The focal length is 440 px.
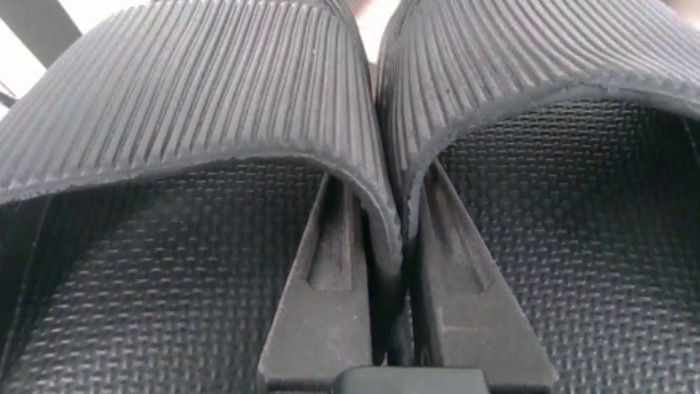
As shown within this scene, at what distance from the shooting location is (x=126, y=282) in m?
0.105

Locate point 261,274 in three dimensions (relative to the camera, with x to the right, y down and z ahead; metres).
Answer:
(-0.022, 0.019, 0.106)

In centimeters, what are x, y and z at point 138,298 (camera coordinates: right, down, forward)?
(-5.0, 2.4, 10.4)

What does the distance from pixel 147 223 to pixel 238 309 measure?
1.34 inches

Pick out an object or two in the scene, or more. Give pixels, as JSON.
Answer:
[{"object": "black slippers", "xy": [221, 88]}]

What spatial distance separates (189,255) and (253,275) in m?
0.019

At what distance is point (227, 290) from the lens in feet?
0.345

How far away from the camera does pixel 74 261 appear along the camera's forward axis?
0.104 m

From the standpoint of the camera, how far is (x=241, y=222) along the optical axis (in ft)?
0.367

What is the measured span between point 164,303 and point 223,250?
0.060 ft

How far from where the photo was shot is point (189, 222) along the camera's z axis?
11.2 cm

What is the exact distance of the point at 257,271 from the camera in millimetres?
106

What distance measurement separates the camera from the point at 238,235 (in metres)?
0.112

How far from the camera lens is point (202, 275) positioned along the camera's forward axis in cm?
10.8
